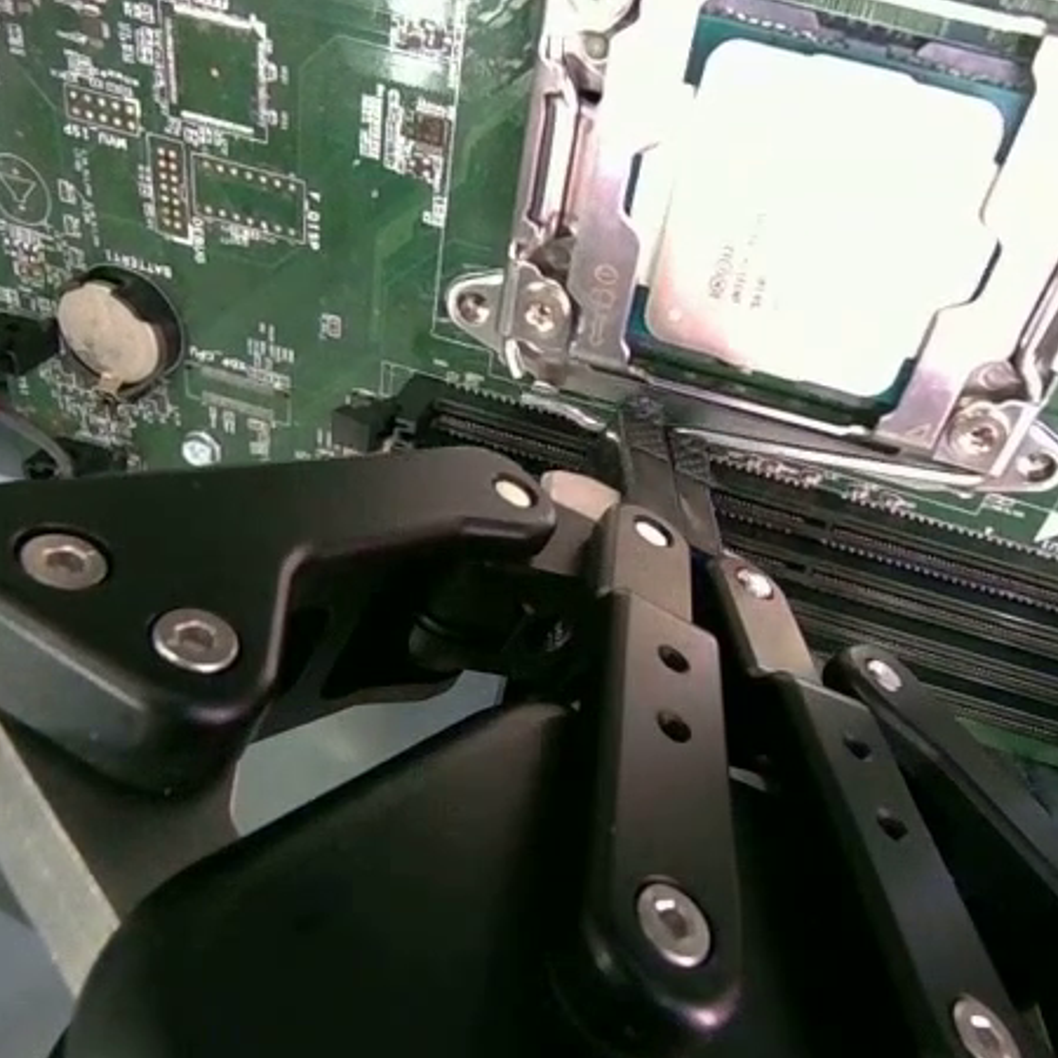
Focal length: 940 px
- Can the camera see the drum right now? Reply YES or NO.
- NO.
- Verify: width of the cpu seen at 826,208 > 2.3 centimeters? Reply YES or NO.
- YES.
